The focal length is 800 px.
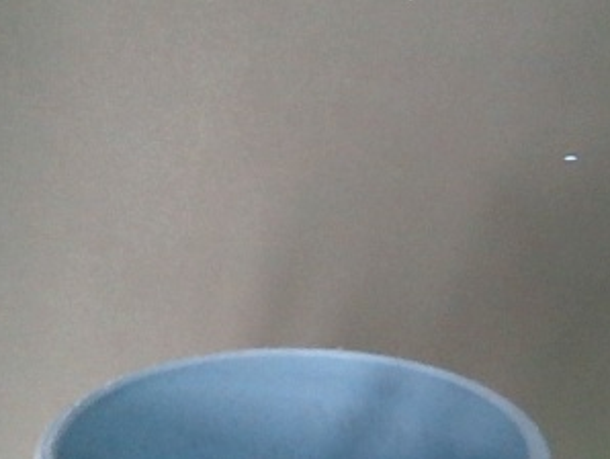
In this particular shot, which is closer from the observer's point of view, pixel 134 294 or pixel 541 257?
pixel 541 257

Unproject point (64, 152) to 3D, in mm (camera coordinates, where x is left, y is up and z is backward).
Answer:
(184, 59, -620)

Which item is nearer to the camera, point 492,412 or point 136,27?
point 492,412

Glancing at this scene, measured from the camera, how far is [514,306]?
628 mm

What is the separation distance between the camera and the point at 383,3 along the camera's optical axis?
51.2 cm

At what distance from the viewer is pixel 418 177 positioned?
578 mm

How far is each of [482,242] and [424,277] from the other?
56 millimetres

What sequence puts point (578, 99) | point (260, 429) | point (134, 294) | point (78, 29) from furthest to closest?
point (134, 294), point (78, 29), point (578, 99), point (260, 429)

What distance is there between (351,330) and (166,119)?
9.19 inches

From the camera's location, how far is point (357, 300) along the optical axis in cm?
65.3

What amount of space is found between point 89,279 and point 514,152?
37.3 cm

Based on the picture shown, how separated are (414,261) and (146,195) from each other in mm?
217

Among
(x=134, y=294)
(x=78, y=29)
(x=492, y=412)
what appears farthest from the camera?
(x=134, y=294)

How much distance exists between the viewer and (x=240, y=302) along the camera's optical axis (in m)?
0.676

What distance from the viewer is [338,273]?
64.1 centimetres

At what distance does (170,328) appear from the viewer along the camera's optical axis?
0.707 m

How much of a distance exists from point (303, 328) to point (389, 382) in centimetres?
53.0

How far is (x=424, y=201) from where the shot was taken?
59.0cm

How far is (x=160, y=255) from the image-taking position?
0.661m

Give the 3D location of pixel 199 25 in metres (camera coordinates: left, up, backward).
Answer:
(0.070, 0.137, -0.543)

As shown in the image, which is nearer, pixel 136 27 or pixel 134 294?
pixel 136 27

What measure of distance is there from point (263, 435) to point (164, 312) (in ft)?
1.813

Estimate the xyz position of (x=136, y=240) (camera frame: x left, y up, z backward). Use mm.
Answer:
(138, -10, -657)
